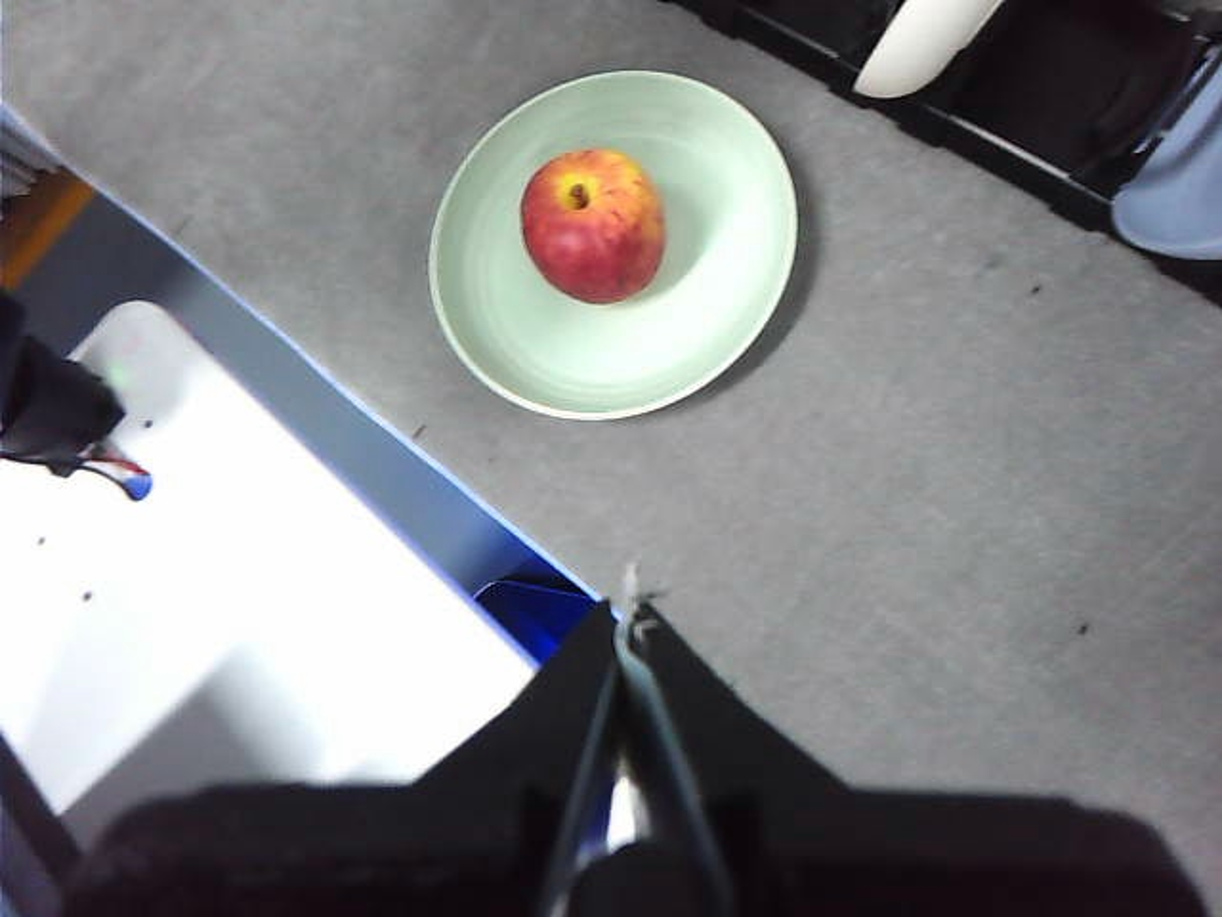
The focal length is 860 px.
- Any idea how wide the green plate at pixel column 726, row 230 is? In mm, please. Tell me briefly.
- For the green plate at pixel column 726, row 230, the width is 197mm.
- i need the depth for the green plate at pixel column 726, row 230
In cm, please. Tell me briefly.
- The green plate at pixel column 726, row 230 is at a depth of 46.2cm.
